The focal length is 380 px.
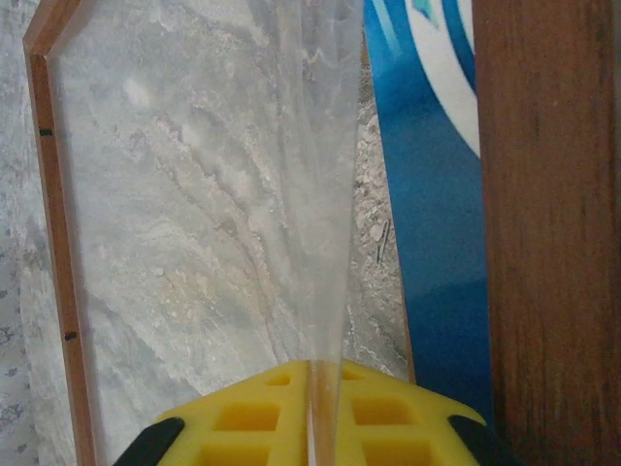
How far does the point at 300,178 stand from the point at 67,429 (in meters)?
0.419

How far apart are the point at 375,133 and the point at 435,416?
0.211 ft

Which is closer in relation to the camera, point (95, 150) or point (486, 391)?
point (486, 391)

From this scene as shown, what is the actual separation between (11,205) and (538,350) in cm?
58.1

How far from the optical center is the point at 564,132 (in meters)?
0.062

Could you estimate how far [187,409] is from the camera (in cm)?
6.8

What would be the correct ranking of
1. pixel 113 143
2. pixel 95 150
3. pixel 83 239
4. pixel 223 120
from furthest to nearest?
pixel 83 239 → pixel 95 150 → pixel 113 143 → pixel 223 120

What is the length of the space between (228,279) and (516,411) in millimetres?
106

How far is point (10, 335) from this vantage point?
542 mm

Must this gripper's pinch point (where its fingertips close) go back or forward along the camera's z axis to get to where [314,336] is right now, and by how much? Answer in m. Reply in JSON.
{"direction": "forward", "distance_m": 0.023}

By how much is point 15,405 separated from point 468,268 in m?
0.701

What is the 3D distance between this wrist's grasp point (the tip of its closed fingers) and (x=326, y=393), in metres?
0.016

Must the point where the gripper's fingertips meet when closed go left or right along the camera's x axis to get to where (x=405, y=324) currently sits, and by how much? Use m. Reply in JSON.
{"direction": "right", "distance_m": 0.022}

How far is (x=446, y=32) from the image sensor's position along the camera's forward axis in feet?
0.255

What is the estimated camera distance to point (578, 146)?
6.1cm

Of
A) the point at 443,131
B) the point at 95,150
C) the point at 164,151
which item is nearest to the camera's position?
the point at 443,131

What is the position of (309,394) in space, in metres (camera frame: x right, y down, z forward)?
(-0.001, 0.034, 0.079)

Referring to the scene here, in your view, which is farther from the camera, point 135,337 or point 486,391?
point 135,337

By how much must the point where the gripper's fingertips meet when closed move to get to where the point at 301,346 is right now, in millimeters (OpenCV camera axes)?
(-4, 1, 29)

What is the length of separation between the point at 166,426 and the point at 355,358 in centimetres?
5.8

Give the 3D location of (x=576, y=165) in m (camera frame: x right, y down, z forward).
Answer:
(0.043, -0.011, 0.061)

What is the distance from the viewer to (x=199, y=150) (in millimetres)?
153

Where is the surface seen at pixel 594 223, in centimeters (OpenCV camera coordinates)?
(4.5, -0.2, 6.0)

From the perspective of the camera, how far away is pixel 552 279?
0.214 ft

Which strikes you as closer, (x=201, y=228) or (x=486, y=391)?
(x=486, y=391)

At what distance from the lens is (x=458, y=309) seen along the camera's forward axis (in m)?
0.083

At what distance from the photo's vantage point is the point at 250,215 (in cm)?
13.4
